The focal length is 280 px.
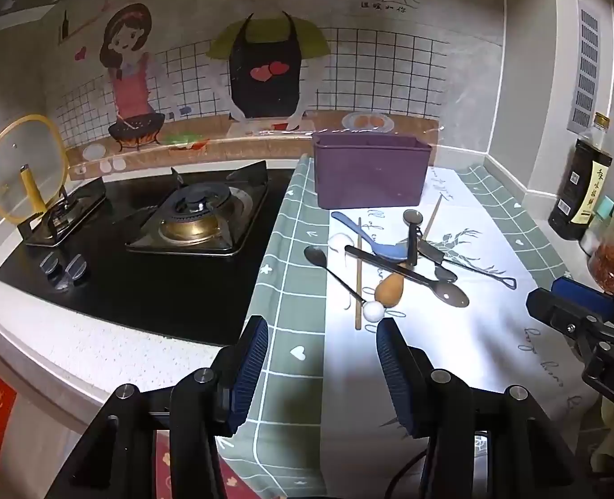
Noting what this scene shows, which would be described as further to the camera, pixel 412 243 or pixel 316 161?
pixel 316 161

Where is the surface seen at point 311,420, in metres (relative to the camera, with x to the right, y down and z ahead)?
(0.002, 0.135, 0.189)

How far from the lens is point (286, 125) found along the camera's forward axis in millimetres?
589

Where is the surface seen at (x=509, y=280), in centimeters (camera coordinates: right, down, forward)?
(27.5, 4.2, 29.9)

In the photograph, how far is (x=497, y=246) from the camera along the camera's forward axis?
35.8cm

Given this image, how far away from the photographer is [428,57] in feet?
1.454

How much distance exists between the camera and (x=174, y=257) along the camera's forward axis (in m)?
0.354

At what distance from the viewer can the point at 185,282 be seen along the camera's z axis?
0.317 m

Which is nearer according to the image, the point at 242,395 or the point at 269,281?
the point at 242,395

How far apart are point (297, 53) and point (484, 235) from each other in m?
0.515

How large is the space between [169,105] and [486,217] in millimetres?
758

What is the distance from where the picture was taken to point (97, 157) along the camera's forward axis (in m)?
0.661

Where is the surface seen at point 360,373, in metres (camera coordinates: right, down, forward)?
(0.047, 0.111, 0.225)

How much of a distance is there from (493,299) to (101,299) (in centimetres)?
50.4

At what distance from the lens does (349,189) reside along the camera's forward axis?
421 mm

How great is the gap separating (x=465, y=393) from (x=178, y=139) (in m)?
0.756

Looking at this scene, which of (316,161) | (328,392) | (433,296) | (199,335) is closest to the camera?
(328,392)

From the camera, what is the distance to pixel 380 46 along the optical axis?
44.7 cm

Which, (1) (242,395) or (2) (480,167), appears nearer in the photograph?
(1) (242,395)

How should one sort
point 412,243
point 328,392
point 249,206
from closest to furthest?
point 328,392 < point 412,243 < point 249,206

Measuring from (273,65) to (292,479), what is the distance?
0.674 meters

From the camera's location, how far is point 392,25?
411 millimetres

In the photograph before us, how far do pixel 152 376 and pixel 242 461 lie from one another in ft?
0.401
